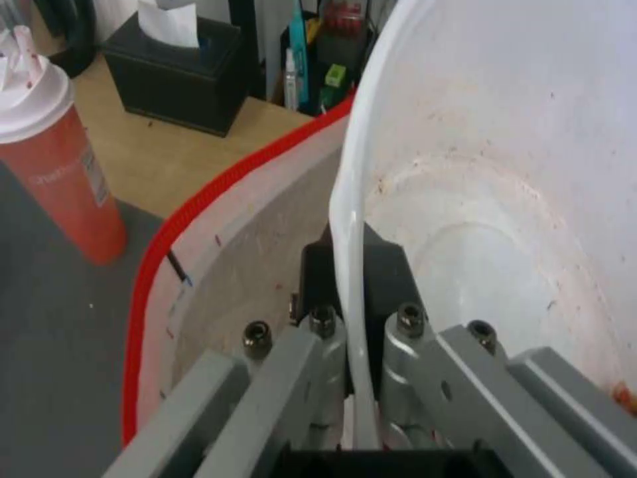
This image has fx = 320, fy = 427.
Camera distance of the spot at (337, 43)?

Approximately 39.0 in.

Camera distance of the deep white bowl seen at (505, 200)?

Approximately 7.3 in.

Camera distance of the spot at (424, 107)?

Approximately 6.7 in.

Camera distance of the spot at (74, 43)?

Approximately 23.9 in.

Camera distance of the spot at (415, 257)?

Approximately 7.3 in.

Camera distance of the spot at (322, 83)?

Approximately 38.9 in.

